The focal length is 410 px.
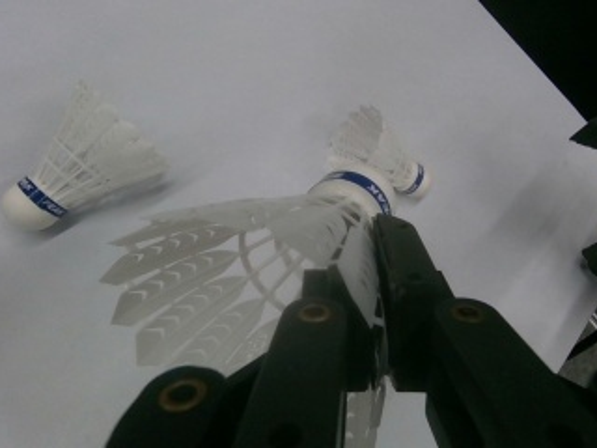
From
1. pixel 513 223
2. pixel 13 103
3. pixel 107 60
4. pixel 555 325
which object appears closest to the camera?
pixel 13 103

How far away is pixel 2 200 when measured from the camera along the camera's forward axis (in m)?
0.22

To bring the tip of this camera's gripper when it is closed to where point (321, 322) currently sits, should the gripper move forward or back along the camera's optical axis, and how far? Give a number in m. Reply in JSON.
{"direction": "back", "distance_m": 0.041}

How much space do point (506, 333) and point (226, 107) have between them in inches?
10.68

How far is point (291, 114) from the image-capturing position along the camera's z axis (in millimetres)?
315

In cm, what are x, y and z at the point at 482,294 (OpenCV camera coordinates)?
(14.7, 5.6, 31.2)

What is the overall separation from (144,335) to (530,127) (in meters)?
0.40

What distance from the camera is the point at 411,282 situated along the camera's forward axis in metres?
0.08

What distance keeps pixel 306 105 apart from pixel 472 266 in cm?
18.6

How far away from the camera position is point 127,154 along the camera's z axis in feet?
0.71

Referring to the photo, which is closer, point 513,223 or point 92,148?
point 92,148

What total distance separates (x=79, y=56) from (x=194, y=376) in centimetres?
28.3

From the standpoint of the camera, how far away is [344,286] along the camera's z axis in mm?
88

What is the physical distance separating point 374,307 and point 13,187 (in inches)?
8.25

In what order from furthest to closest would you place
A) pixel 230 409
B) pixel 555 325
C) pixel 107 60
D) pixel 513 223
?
1. pixel 513 223
2. pixel 555 325
3. pixel 107 60
4. pixel 230 409

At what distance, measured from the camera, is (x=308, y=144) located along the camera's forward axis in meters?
0.31

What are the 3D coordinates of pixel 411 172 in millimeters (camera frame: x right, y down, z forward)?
(85, -38, 298)

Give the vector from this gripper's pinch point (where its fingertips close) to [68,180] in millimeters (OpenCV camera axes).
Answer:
(-137, -30, 105)

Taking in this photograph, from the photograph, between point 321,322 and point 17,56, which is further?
point 17,56

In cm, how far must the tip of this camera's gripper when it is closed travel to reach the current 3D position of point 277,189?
18.2

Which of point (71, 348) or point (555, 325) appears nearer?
point (71, 348)

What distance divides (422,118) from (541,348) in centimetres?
21.9

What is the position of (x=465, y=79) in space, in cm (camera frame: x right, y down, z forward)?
(17.0, -14.7, 39.7)

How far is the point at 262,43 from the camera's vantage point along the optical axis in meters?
0.33

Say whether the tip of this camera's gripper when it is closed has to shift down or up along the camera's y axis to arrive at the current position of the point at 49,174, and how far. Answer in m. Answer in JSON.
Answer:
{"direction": "up", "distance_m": 0.033}

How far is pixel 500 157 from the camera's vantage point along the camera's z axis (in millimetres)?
373

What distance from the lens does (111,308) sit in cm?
23.1
